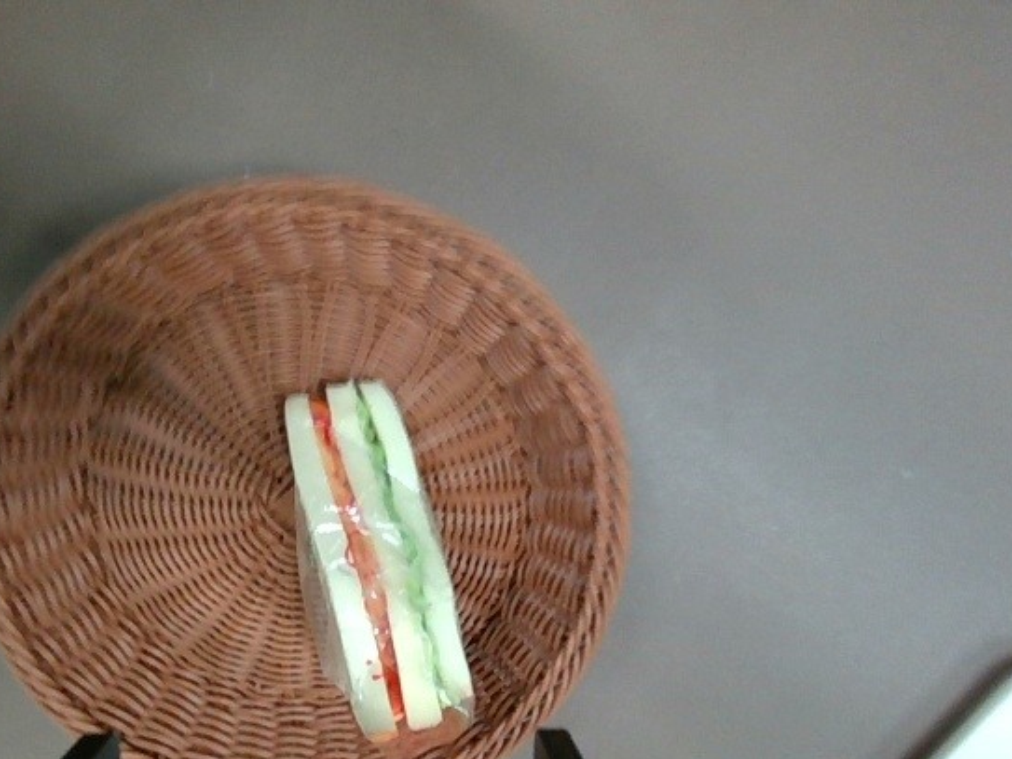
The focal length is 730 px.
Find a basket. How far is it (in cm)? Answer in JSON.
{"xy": [69, 469], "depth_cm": 34.1}
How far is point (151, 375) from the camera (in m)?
0.338
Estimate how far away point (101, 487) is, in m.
0.348
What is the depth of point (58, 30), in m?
0.319
